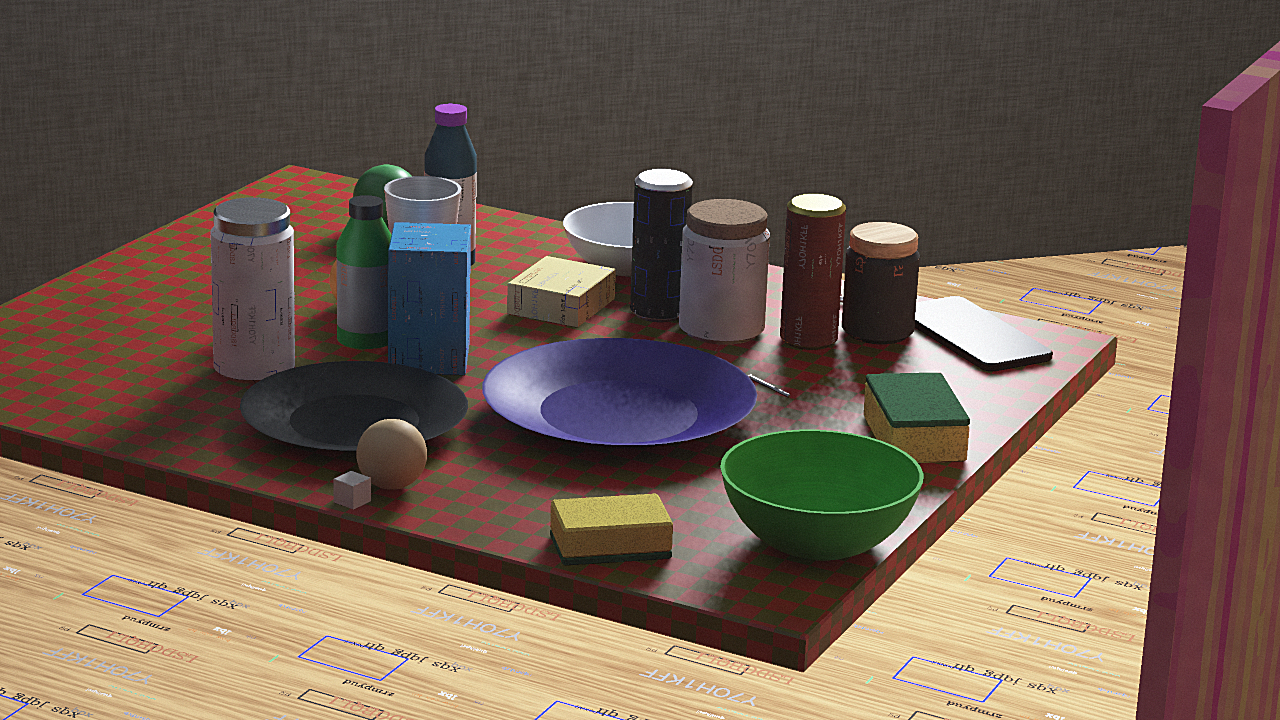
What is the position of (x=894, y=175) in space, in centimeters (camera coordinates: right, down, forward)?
(46.8, -33.9, 553.5)

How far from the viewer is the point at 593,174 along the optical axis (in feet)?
17.553

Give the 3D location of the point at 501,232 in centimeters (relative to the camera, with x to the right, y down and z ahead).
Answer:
(-13.8, -12.7, 299.3)

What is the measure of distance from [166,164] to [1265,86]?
11.010 feet

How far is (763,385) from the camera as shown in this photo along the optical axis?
2.651 metres

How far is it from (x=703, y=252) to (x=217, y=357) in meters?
0.443

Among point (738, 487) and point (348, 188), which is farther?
point (348, 188)

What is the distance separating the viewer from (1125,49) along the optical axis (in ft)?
18.316

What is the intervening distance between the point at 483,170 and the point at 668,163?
0.342 meters

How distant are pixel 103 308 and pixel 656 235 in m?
0.513

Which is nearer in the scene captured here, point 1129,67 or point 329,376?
point 329,376

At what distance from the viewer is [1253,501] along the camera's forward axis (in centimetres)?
219.3

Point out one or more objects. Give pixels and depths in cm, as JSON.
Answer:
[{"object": "box", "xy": [429, 296], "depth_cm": 262.1}]

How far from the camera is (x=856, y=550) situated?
7.572ft

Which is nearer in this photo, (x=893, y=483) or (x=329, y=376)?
(x=893, y=483)

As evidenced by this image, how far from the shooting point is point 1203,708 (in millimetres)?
2185

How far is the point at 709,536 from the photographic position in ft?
7.757

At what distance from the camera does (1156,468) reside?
4806 mm
